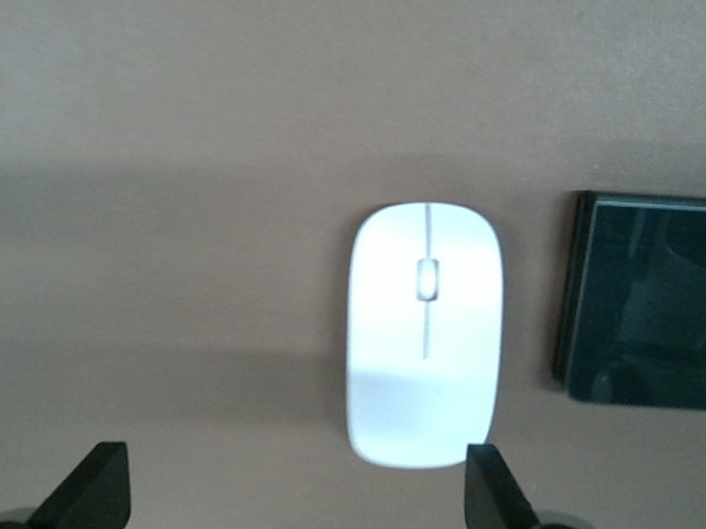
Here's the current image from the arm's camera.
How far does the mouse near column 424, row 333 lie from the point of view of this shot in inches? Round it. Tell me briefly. Around 9 inches.
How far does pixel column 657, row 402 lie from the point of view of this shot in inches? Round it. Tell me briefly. Around 9 inches.
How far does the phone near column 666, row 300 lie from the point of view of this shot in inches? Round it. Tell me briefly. Around 9 inches.
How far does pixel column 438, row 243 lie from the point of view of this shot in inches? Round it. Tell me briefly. Around 8 inches.
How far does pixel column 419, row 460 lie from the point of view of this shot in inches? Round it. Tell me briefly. Around 10 inches.
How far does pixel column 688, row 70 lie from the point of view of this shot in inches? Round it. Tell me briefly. Around 8 inches.
